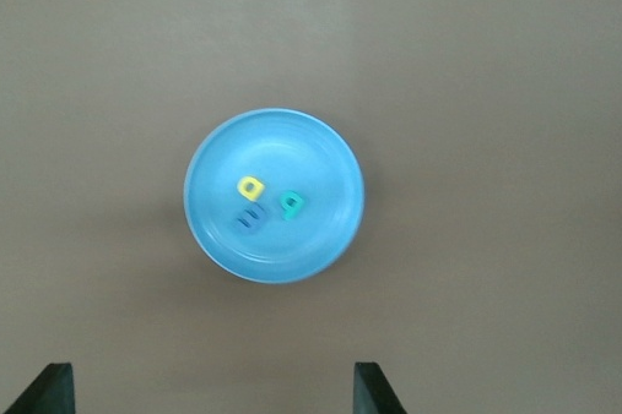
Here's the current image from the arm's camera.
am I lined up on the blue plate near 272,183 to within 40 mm No
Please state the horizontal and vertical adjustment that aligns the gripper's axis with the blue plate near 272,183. 4.1 cm right; 4.1 cm up
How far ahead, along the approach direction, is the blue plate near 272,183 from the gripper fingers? 38.2 cm
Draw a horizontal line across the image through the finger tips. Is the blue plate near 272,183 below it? No
